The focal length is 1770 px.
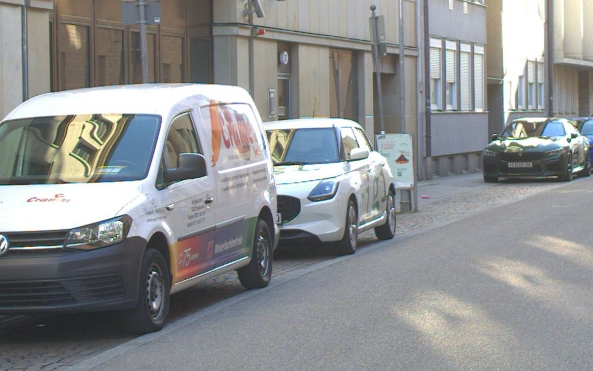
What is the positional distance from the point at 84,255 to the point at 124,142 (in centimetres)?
246

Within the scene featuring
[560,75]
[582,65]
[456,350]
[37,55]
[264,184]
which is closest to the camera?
[456,350]

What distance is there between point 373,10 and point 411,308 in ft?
68.2

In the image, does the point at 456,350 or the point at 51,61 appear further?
the point at 51,61

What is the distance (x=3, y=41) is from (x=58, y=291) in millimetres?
7311

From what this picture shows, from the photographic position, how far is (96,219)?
12.1 metres

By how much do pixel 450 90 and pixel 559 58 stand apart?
542 inches

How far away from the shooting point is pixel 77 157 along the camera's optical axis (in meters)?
14.9

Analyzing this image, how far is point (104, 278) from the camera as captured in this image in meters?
12.0

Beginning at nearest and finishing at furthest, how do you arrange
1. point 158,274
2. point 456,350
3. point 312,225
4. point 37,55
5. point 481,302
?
point 456,350 < point 158,274 < point 481,302 < point 312,225 < point 37,55

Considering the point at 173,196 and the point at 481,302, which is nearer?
the point at 173,196

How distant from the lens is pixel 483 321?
503 inches

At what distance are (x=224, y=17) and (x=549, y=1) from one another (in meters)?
26.2

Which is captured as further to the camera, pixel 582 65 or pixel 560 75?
pixel 582 65

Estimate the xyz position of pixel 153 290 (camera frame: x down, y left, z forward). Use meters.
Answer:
(0.72, 0.99, 12.24)

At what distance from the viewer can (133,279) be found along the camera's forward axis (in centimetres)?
1207

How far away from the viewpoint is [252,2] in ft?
90.4

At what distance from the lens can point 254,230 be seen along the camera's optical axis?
581 inches

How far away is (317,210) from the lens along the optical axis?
18.5 m

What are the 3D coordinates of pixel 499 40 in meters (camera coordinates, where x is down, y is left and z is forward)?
(-3.67, -5.17, 45.28)

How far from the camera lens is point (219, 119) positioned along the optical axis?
14394 mm

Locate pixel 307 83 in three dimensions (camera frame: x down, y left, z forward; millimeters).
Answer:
(-1752, -201, 30562)

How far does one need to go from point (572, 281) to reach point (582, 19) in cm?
4383
